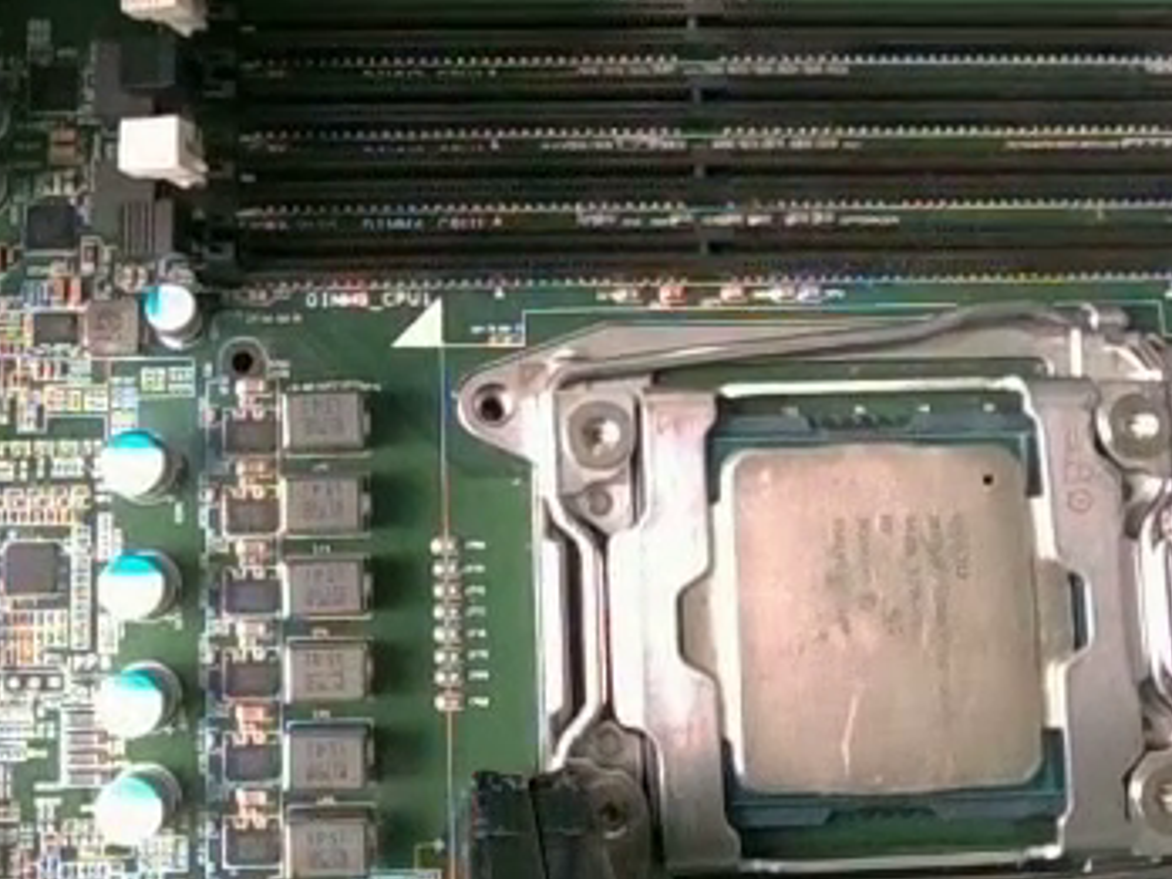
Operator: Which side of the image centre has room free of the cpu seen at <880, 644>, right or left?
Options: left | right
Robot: left
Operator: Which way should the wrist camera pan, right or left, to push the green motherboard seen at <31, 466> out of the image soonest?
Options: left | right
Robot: right
